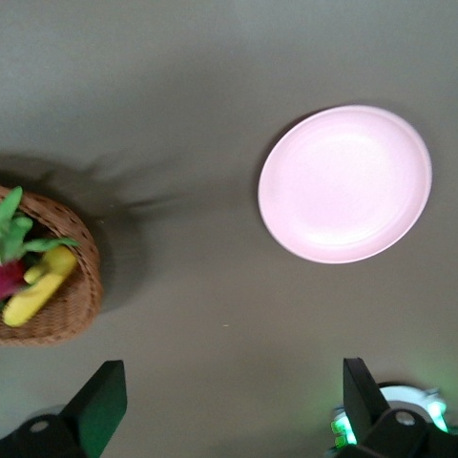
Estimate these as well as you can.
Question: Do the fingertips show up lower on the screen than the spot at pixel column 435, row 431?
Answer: No.

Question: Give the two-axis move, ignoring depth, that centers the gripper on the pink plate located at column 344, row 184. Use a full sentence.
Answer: Relative to where the gripper currently aims, the pink plate lies 11.6 cm right and 8.2 cm up.

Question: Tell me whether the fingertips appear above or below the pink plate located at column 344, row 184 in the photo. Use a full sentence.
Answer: The fingertips appear below the pink plate located at column 344, row 184 in the photo.

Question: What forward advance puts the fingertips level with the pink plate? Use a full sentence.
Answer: The remaining forward travel before the fingers are even with the pink plate is 28.6 cm.

